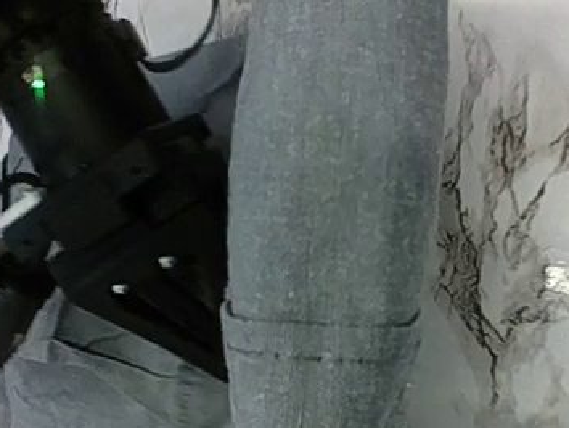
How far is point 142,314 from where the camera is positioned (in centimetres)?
19.9

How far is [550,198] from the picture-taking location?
0.603 feet

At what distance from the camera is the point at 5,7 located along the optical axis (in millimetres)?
171

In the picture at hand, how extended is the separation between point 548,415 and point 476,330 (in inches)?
1.70

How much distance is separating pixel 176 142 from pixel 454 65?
11.6 centimetres

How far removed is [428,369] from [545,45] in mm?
136

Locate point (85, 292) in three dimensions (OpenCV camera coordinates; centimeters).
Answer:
(-7.4, 2.8, 19.0)

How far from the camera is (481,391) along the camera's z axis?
18.8 cm

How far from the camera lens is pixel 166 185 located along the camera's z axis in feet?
0.588

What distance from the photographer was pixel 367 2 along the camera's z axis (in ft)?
0.270

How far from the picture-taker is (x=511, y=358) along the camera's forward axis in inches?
7.24

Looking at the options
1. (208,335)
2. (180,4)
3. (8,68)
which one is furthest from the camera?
(180,4)

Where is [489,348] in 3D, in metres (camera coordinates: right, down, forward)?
(0.077, 0.050, 0.189)

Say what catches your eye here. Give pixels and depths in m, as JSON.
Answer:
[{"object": "trousers", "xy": [339, 164], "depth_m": 0.082}]

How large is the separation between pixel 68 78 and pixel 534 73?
17.5 cm

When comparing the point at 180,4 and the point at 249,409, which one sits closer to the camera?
the point at 249,409

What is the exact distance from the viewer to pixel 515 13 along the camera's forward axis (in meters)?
0.198

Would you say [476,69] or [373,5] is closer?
[373,5]
